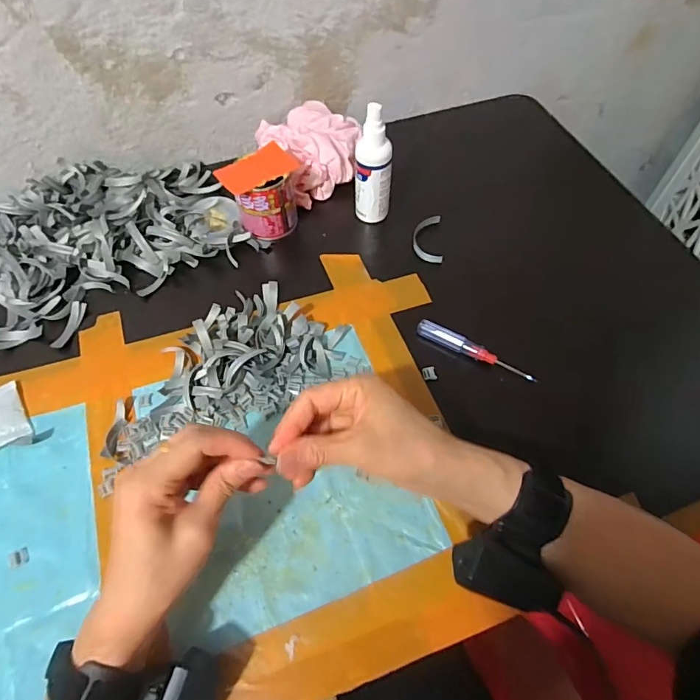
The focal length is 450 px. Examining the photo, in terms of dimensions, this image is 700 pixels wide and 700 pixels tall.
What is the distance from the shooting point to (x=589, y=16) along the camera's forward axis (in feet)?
2.12

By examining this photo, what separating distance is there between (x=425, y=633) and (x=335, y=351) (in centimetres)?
25.1

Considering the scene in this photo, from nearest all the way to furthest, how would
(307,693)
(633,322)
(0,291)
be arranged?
(307,693), (0,291), (633,322)

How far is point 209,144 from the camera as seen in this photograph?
0.59m

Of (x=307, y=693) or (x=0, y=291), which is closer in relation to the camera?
(x=307, y=693)

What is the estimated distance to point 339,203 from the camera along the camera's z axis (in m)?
0.57

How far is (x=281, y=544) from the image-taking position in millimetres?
348

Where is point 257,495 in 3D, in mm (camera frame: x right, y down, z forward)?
(-78, 123, 370)

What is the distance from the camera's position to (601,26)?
26.03 inches

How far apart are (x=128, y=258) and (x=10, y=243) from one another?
0.14 metres

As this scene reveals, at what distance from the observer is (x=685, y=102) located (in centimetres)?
82.5

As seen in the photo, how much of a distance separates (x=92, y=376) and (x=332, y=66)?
18.18 inches

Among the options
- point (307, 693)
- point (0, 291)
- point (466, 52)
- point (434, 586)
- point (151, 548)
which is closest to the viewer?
point (151, 548)

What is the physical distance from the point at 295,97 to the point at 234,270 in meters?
0.25

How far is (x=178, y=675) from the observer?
0.879 feet

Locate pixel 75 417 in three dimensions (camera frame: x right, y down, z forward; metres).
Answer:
(-0.251, 0.063, 0.407)

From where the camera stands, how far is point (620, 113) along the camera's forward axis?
2.655 feet

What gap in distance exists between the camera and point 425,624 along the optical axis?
32.1cm

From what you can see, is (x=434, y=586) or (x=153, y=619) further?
(x=434, y=586)

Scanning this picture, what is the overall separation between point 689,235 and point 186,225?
0.78 m

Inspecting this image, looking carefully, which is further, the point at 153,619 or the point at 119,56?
the point at 119,56

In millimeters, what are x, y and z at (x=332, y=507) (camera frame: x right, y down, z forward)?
(-15, 131, 364)

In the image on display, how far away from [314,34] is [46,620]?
62.8 centimetres
